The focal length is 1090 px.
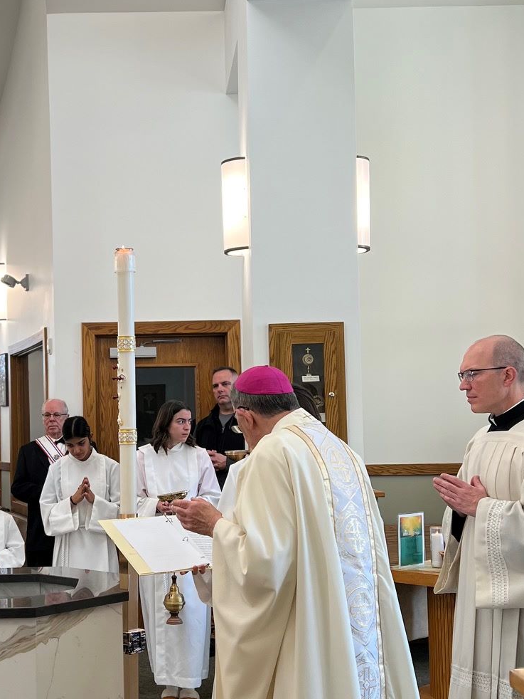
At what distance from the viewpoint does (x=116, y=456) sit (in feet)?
22.7

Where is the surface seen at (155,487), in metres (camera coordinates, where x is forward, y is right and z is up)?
(5.91, -0.58, -0.75)

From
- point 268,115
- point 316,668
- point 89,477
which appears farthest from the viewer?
point 89,477

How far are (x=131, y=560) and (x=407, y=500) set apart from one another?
4618 mm

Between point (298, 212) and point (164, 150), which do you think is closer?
point (298, 212)

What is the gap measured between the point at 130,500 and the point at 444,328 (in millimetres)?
4320

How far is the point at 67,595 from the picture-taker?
10.7ft

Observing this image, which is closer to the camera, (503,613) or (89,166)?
(503,613)

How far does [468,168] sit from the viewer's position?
7.37m

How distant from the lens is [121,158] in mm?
6838

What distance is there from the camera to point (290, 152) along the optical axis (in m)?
5.12

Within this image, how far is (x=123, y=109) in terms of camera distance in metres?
6.86

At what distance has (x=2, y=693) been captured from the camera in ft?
10.0

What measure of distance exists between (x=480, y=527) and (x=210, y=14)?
14.6 ft

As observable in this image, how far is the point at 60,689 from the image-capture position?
315 centimetres

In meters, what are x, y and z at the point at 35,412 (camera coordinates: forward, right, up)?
(8.21, -1.73, -0.48)

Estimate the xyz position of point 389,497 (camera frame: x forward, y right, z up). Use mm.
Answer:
(7258, 833, -977)

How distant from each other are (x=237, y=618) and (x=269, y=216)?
263cm

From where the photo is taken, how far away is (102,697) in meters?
3.28

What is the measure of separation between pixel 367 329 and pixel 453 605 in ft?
7.29

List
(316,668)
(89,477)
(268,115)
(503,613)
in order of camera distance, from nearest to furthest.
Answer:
(316,668)
(503,613)
(268,115)
(89,477)

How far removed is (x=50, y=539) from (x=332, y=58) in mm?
3319
